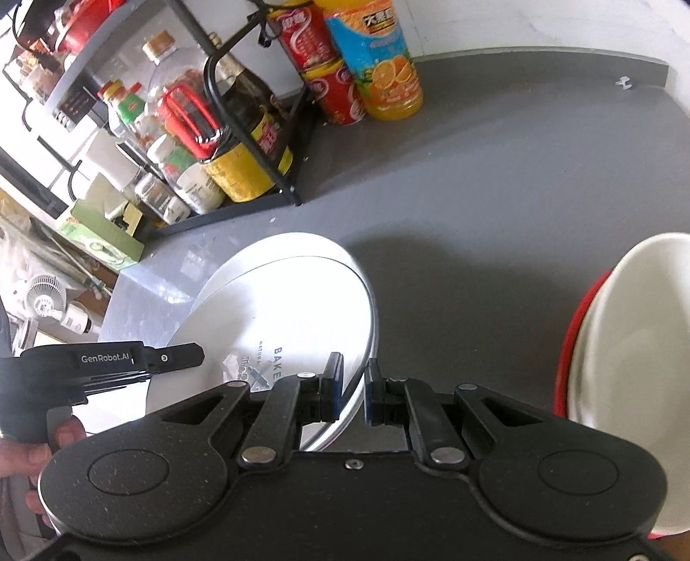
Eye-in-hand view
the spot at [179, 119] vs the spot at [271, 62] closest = spot at [179, 119]
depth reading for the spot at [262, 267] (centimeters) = 21.6
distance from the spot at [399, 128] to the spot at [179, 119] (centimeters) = 26.5
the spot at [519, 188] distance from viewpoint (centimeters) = 27.8
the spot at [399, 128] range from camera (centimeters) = 37.3
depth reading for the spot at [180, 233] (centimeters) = 45.2
